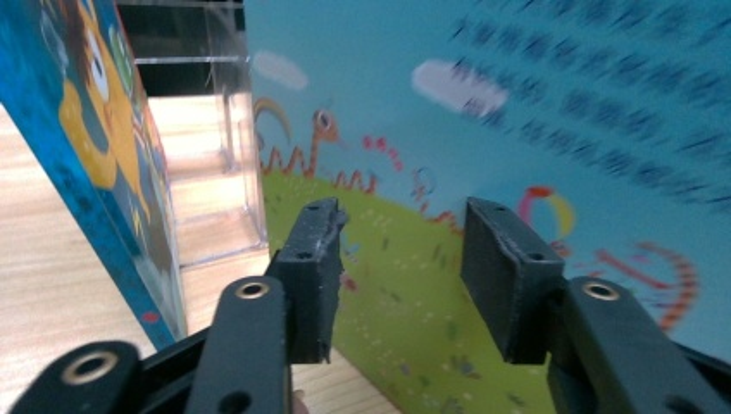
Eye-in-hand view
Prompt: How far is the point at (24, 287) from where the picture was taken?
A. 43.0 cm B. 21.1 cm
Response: B. 21.1 cm

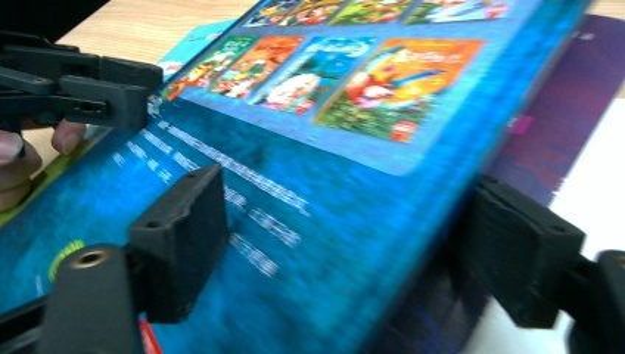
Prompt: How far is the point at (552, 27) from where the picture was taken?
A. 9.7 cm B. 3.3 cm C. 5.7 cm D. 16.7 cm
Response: A. 9.7 cm

